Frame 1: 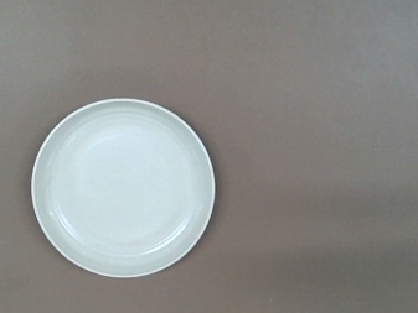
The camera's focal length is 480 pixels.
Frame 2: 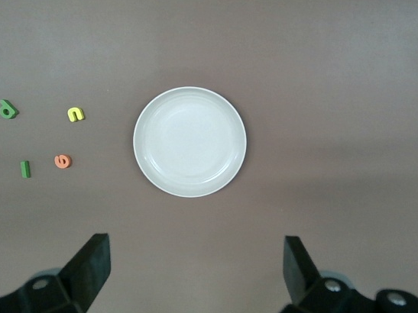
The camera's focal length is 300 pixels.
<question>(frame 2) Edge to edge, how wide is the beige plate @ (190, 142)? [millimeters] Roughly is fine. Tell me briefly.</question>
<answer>About 200 mm across.</answer>
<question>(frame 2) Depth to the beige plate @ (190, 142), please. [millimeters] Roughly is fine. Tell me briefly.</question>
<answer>It's about 541 mm away.</answer>
